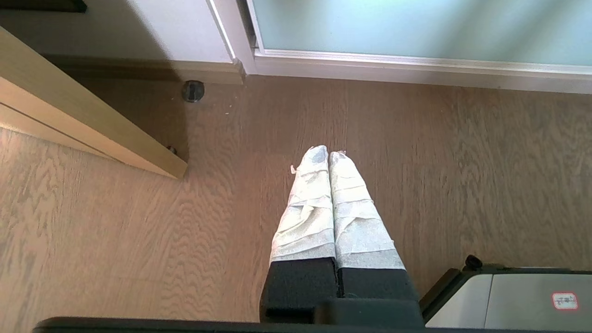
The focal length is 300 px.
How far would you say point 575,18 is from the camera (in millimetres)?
576

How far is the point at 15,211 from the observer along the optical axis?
753mm

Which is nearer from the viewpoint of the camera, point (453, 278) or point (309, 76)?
point (453, 278)

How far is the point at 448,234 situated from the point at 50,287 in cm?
94.1

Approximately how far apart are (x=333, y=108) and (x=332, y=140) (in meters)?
0.091

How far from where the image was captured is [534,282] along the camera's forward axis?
42.0 centimetres

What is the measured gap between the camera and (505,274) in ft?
1.379

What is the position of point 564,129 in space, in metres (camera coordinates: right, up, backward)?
(0.674, 0.100, -0.749)

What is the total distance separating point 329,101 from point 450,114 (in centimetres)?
31.2

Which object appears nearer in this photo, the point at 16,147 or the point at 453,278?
the point at 453,278

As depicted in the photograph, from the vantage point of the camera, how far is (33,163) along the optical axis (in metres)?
0.781

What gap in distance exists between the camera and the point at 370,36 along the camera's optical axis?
0.673 metres

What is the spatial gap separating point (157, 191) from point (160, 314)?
0.287 m

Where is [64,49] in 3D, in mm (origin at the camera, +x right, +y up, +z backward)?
(-582, 301, -752)

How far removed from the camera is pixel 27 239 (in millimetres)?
736

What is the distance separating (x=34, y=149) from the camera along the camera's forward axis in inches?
31.12

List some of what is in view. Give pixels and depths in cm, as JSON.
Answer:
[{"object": "small red-bordered white sticker", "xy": [565, 301], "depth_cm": 41.5}]

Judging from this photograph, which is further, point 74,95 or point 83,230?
point 83,230
